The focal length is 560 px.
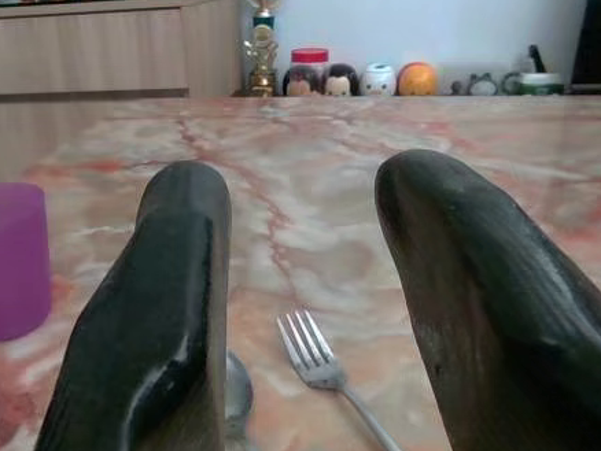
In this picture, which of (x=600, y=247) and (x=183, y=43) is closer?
(x=600, y=247)

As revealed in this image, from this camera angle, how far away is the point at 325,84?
145.8 centimetres

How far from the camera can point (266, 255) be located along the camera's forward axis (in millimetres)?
411

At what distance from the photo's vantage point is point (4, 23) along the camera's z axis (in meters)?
0.973

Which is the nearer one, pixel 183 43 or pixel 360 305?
pixel 360 305

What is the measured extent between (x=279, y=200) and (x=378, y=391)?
0.253 metres

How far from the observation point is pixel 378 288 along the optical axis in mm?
371

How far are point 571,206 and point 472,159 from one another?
136 millimetres

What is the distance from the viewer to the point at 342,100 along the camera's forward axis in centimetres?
87.6

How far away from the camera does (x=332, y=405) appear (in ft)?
0.902

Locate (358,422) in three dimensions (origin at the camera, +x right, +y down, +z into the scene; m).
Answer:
(0.026, 0.092, 0.265)

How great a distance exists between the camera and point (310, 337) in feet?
1.046

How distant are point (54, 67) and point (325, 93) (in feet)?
2.314

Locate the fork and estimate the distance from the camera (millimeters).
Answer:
(316, 358), 302 millimeters

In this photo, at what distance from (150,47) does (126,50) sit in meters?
0.046

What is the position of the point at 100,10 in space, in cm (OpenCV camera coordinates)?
(-36.2, -39.1, 95.1)

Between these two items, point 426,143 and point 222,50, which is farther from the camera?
point 222,50

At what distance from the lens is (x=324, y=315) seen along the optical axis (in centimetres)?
34.1
